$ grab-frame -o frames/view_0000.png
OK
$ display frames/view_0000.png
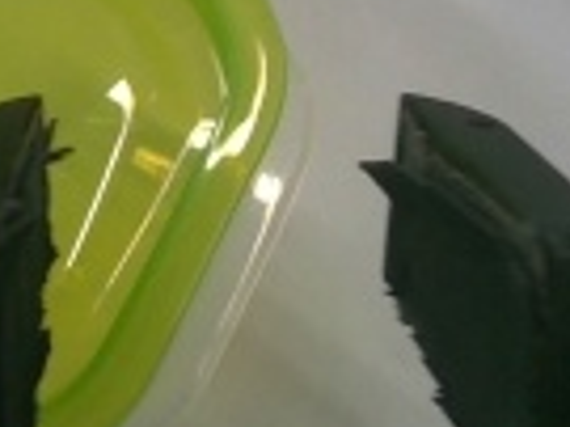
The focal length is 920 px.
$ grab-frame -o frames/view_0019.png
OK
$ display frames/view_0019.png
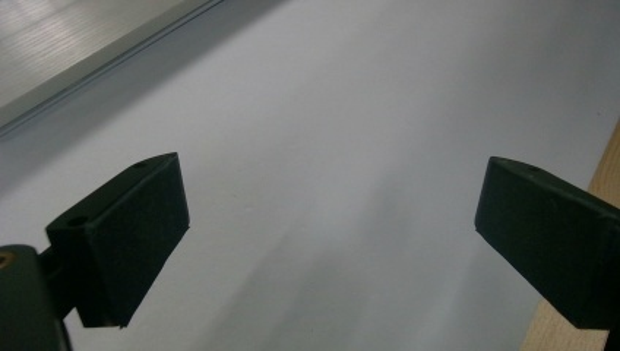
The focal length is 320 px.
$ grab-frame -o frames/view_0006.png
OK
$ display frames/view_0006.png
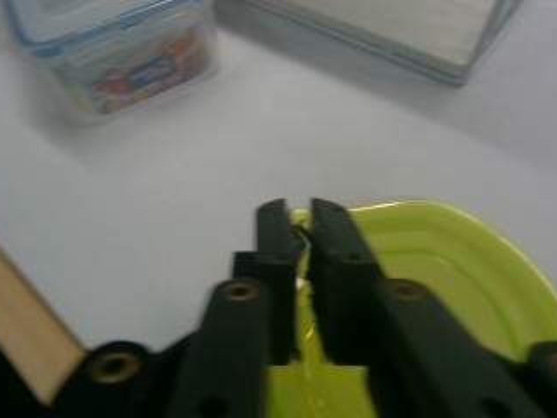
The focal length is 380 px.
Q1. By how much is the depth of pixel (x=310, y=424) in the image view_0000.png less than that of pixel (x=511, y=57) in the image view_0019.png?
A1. 0.046m

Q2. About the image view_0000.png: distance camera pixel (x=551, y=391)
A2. Approx. 0.079m

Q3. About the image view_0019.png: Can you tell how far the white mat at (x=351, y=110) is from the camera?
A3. Approx. 0.186m

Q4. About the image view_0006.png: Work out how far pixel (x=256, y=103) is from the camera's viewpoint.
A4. Approx. 0.268m

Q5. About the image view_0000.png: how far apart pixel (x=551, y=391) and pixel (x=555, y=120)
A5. Approx. 0.106m

